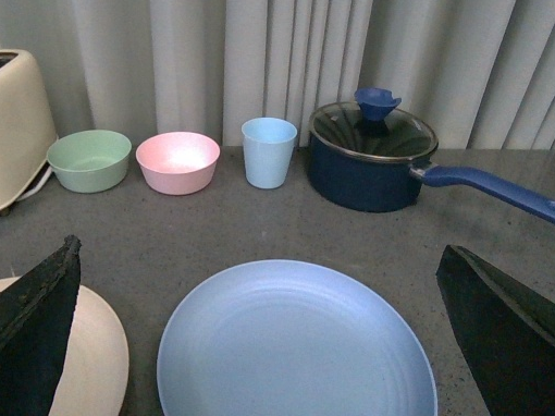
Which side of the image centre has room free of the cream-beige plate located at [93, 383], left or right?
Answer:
right
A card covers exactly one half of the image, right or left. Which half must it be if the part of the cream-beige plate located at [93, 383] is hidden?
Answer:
left
